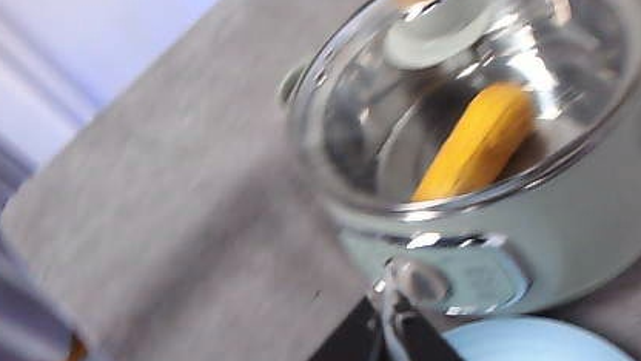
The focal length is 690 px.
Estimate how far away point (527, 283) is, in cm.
40.0
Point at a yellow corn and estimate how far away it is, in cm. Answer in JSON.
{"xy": [493, 124], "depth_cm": 46.1}
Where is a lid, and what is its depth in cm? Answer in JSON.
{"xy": [549, 17], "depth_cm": 49.1}
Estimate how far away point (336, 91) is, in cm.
49.7
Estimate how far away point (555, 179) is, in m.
0.356
